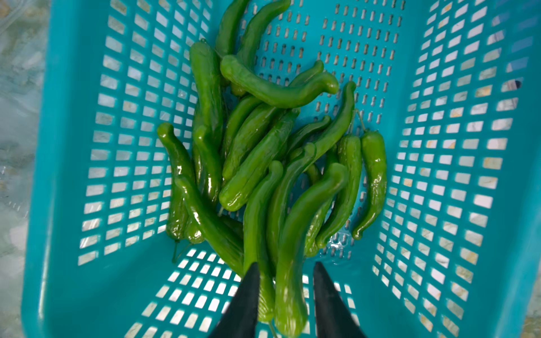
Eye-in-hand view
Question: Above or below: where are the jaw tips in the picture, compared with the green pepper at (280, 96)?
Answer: Below.

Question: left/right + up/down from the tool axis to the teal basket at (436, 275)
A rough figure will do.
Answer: Right by 106 mm, down by 31 mm.

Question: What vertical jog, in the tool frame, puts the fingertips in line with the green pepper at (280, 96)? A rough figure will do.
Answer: Up by 68 mm.

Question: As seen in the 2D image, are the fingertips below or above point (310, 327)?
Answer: Above.

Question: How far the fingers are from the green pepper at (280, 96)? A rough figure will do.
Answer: Around 109 mm.

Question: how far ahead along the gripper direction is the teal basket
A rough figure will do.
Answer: Around 22 mm.

